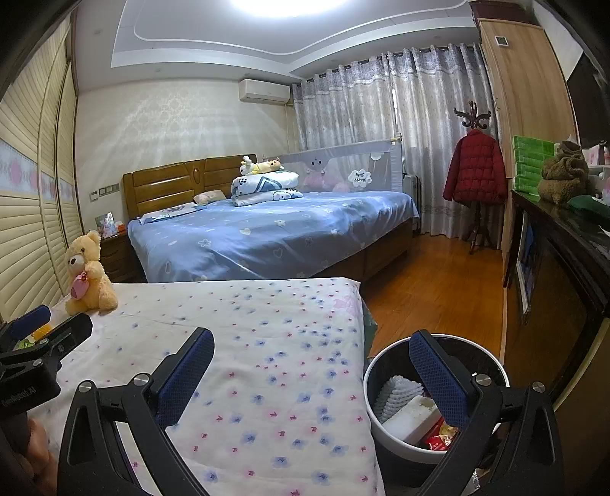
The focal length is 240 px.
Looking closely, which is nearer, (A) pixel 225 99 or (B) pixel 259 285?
(B) pixel 259 285

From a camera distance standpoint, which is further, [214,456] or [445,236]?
[445,236]

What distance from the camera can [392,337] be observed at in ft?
3.024

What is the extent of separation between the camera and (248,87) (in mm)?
2202

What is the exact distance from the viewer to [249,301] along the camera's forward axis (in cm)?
40.8

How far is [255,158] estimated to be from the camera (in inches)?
102.46

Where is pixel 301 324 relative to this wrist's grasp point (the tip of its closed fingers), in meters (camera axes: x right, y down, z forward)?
(-0.011, 0.052, 0.208)

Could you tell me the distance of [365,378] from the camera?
0.772ft

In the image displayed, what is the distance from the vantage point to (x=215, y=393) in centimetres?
22.0

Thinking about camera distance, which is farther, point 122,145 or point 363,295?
point 122,145

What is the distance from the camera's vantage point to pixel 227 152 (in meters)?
2.357

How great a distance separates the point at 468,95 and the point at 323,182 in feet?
5.833

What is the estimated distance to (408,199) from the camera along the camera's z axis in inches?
61.37

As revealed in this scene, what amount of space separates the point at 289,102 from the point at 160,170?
78.19 inches

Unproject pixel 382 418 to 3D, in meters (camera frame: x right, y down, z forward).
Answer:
(0.097, 0.202, 0.248)

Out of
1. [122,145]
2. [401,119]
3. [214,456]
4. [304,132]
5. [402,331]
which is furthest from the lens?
[304,132]

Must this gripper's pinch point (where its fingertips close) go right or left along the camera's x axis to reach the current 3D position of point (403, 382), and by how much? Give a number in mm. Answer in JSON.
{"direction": "right", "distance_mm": 124}

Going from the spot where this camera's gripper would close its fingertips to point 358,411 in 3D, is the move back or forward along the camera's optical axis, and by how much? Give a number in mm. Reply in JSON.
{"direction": "forward", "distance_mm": 62}

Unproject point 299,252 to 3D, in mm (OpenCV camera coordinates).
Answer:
(-31, -36, 829)

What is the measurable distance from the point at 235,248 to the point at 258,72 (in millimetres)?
2714

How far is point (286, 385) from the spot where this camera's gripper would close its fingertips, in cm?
14.4

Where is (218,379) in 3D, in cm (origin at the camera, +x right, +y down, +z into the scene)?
(-10.6, 13.7, 24.1)

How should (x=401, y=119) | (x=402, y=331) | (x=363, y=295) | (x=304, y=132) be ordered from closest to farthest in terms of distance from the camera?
1. (x=402, y=331)
2. (x=363, y=295)
3. (x=401, y=119)
4. (x=304, y=132)

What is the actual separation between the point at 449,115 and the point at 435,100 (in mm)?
212

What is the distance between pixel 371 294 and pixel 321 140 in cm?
226.0

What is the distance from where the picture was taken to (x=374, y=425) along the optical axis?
191 millimetres

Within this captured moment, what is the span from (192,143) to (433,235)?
8.824 ft
